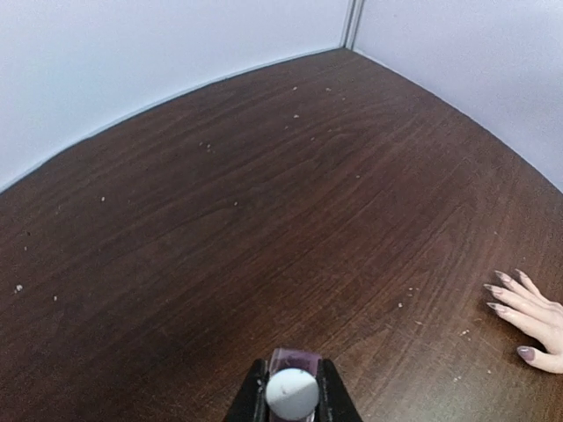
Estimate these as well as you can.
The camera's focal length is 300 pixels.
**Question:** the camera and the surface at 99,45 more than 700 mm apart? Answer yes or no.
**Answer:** no

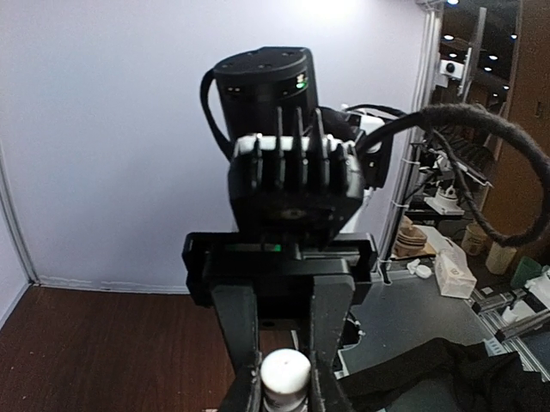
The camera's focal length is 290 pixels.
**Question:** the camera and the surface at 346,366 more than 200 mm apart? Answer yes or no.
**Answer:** yes

